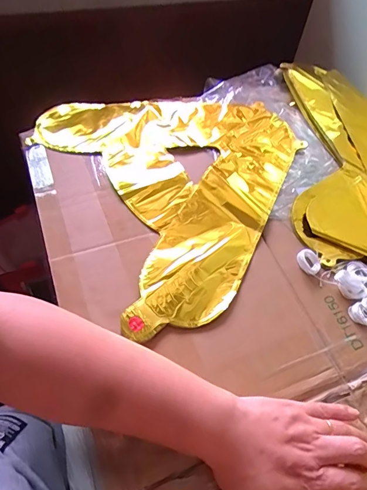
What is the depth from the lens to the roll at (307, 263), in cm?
43.9
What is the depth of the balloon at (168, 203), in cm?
51.3
